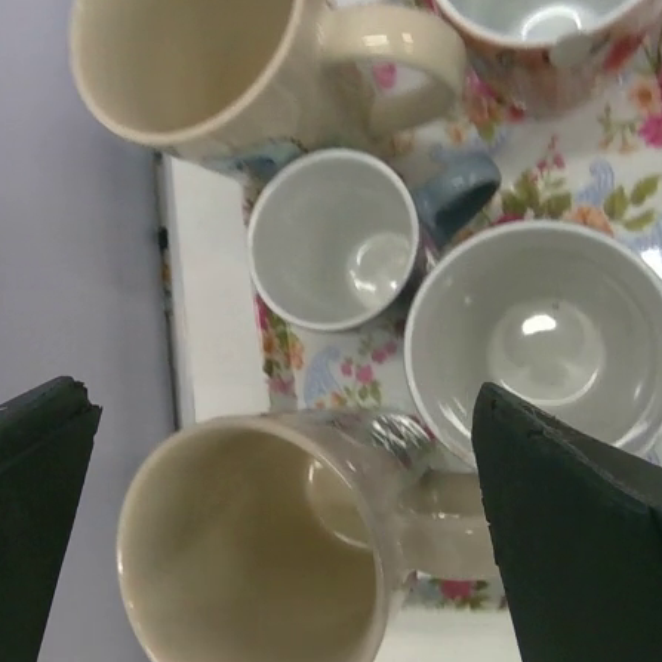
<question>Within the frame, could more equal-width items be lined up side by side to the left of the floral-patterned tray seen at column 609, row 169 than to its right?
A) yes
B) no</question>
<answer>A)</answer>
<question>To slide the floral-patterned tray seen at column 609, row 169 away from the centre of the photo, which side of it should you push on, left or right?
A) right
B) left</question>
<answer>B)</answer>
